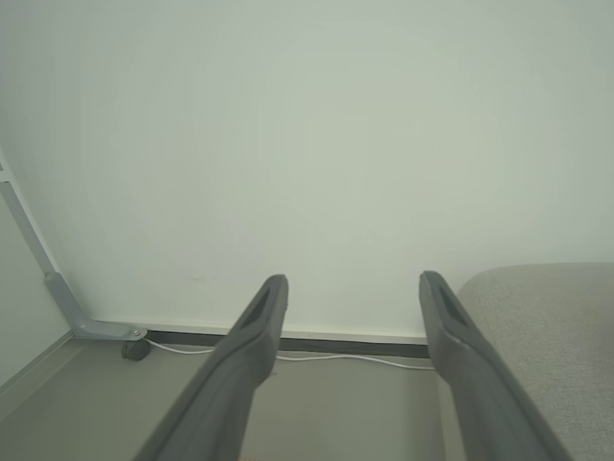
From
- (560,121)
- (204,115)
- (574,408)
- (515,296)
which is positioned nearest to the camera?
(574,408)

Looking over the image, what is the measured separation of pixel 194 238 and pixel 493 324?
645 mm

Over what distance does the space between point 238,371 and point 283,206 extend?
625 millimetres

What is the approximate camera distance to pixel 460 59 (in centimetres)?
50.3

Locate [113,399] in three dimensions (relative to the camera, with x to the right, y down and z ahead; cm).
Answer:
(-45.7, 40.1, 79.9)

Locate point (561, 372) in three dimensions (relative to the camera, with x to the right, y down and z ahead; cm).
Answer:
(24.3, 13.6, 27.4)

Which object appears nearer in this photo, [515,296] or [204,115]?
[515,296]

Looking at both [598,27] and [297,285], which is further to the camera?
[297,285]

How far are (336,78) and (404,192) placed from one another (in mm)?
233

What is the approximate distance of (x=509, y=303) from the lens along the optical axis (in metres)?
0.394

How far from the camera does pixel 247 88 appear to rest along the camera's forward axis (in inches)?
24.09

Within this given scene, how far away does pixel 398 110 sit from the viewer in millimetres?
560

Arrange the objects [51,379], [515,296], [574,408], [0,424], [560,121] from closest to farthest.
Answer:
[574,408] < [515,296] < [560,121] < [0,424] < [51,379]

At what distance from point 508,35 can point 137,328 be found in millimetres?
1056

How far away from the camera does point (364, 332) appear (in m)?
0.791

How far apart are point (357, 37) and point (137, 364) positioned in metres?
0.922

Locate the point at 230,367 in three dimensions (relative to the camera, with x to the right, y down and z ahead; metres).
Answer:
(-0.018, 0.032, 0.076)

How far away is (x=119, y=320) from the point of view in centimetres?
97.5

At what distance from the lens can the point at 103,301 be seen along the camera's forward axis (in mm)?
955

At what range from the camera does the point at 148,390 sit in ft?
2.652

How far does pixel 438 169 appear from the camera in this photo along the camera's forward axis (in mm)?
582

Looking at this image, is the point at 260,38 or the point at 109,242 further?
the point at 109,242

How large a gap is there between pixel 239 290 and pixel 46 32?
61.9cm
